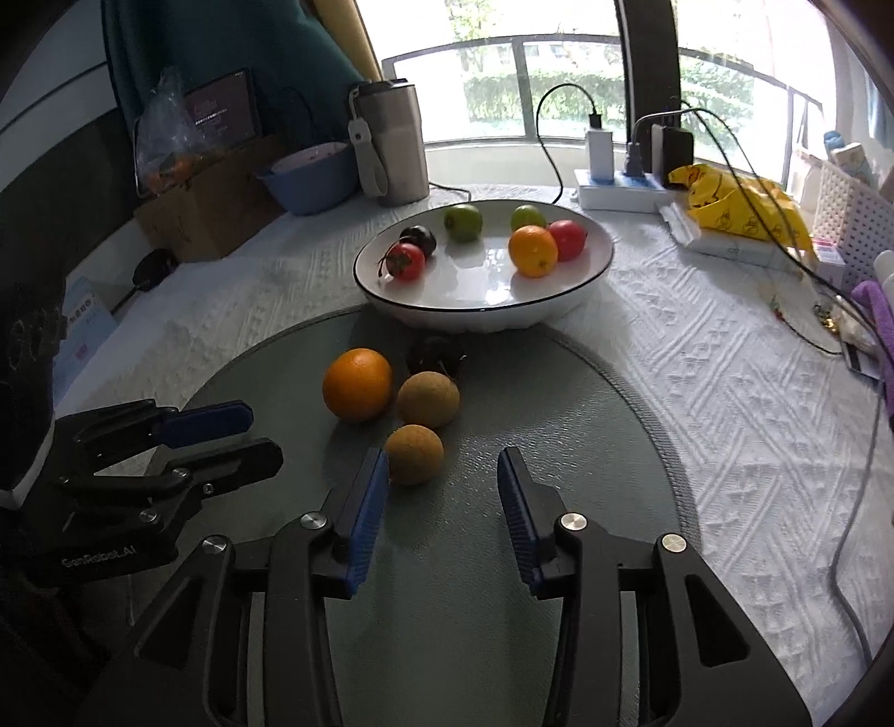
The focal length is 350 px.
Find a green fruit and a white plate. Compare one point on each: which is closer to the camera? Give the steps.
Green fruit: pixel (464, 220), depth ≈ 26.6 cm
White plate: pixel (470, 286), depth ≈ 22.9 cm
Comparison: 22.9 < 26.6
Closer: white plate
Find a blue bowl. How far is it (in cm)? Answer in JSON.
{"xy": [312, 180], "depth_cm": 38.6}
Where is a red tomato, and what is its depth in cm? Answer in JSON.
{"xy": [569, 236], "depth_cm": 21.8}
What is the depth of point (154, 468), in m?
0.17
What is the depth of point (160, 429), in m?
0.13
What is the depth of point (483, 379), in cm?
17.7
